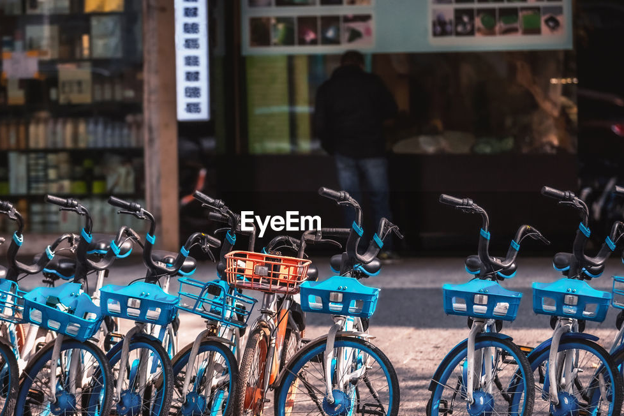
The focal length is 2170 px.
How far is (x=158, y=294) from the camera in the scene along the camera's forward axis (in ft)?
34.6

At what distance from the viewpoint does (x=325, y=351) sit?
10371mm

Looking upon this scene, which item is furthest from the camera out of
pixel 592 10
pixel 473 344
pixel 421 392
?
pixel 592 10

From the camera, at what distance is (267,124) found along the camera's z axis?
77.0ft

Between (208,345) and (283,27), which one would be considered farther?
(283,27)

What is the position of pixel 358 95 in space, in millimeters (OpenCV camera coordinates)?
(477, -1146, 22081)

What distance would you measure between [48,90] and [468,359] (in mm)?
14274

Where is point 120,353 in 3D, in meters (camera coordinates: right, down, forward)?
(-0.96, 0.73, 10.90)

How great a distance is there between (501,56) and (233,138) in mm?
2971

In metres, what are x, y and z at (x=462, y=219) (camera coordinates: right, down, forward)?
(1.58, 0.12, 22.79)

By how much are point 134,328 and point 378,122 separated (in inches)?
454

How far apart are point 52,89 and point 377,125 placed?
13.1 feet

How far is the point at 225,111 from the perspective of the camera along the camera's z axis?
2294 cm

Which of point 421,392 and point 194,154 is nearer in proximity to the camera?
point 421,392

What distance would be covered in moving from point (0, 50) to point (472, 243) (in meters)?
5.65

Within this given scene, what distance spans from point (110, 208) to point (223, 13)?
112 inches

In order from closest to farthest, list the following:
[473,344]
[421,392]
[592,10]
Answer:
[473,344] → [421,392] → [592,10]

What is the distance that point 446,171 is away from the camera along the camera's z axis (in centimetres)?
2275

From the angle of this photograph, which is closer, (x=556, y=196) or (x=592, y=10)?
(x=556, y=196)

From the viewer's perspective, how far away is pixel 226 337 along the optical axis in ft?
36.3

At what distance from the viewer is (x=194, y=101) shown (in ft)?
73.2

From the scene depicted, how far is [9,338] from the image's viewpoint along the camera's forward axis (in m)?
11.5

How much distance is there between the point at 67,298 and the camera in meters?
10.8
